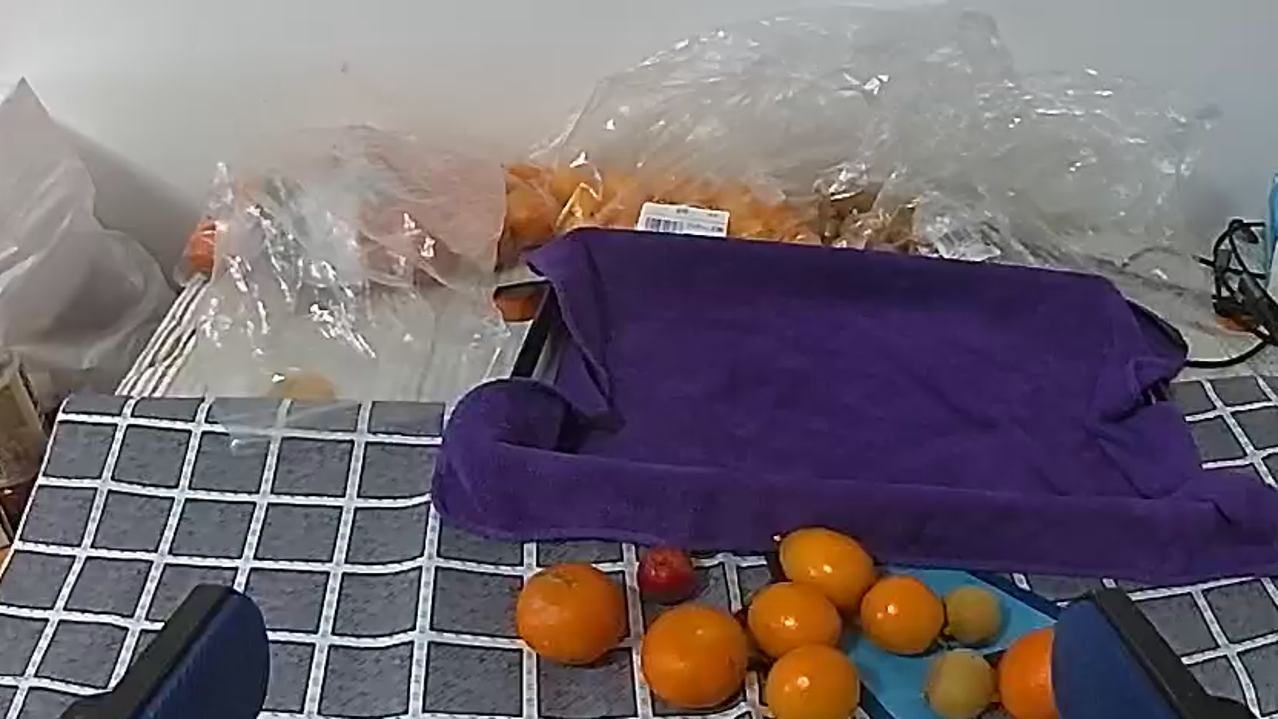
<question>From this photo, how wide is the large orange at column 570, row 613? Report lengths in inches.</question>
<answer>1.6</answer>
